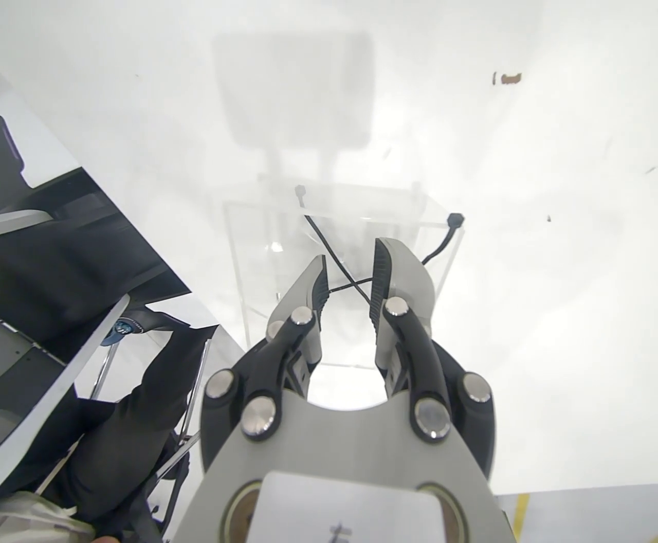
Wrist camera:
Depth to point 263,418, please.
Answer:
About 5.6 centimetres.
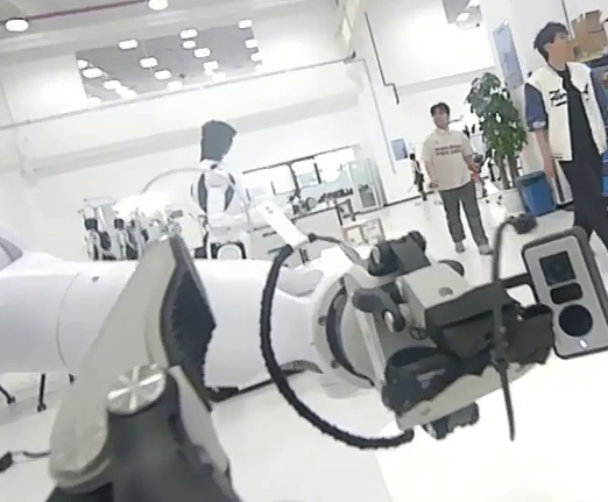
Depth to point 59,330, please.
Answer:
About 42.7 centimetres.
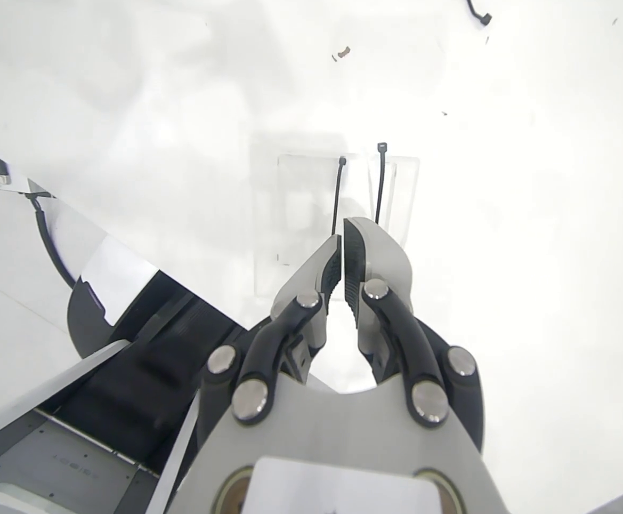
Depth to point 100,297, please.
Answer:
About 63.5 centimetres.
